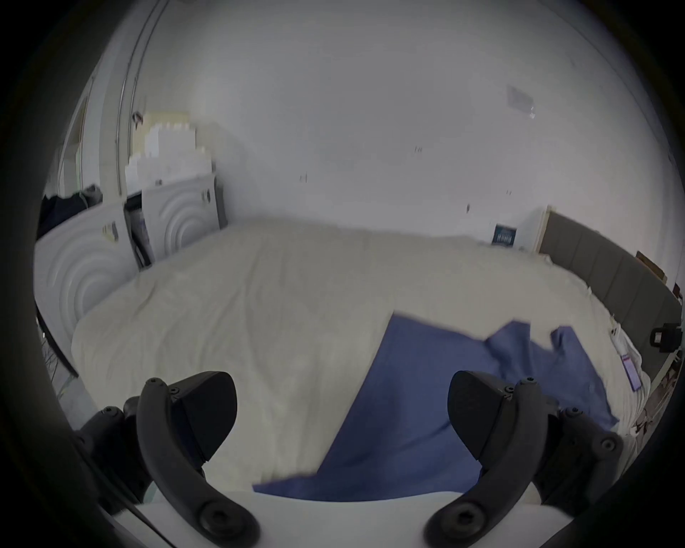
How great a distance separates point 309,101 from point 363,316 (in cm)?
118.1

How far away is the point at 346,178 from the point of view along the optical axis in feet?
3.467

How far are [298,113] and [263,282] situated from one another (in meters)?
1.016

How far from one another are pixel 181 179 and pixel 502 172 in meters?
1.839

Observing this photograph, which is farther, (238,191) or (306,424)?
(238,191)

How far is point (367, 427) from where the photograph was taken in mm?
233

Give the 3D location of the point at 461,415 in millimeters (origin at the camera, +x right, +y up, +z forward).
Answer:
(54, -64, 67)

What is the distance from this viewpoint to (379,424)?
0.237m

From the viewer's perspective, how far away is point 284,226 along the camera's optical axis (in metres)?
1.048

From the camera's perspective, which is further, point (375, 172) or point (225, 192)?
point (225, 192)

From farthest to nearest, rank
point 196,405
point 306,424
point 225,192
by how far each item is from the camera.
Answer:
point 225,192 > point 306,424 > point 196,405

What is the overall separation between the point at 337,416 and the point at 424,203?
3.619 ft

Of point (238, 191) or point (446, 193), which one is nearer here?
point (446, 193)

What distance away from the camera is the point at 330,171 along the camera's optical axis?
1.053 m

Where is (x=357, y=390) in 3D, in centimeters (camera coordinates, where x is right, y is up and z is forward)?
(2.3, -18.6, 29.1)

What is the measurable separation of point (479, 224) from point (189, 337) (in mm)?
1422

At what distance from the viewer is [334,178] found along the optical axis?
106.8 cm

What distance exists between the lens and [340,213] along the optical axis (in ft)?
3.791

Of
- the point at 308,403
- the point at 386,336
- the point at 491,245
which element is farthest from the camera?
the point at 491,245

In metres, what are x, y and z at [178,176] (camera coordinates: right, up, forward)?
(-0.912, 0.548, 0.791)

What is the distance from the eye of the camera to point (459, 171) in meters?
0.916

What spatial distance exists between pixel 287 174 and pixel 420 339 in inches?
44.80

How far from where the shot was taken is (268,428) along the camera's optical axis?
224 millimetres
